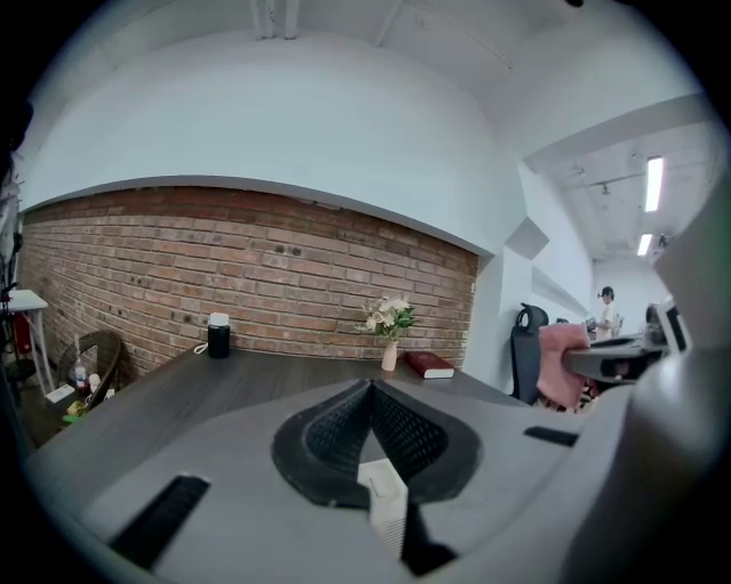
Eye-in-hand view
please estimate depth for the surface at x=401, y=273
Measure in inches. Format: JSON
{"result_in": 33.3}

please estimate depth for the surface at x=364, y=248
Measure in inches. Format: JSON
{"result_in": 30.8}

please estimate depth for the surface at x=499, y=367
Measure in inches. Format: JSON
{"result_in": 33.3}

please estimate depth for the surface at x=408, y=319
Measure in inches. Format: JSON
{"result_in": 27.0}

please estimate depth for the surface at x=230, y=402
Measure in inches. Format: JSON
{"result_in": 12.2}

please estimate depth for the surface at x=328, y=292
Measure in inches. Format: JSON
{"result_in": 29.0}

